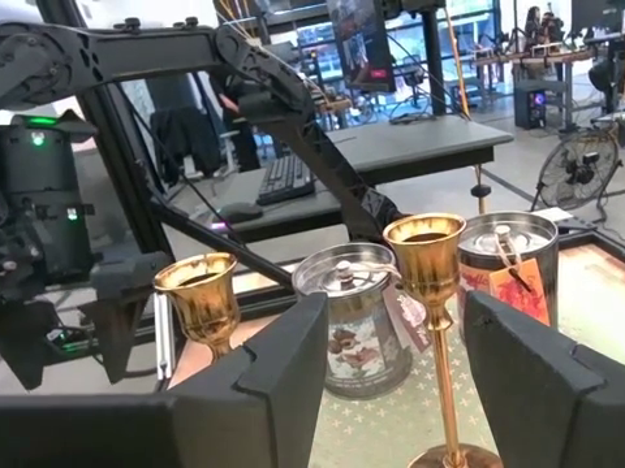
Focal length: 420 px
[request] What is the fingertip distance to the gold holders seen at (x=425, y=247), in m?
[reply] about 0.056 m
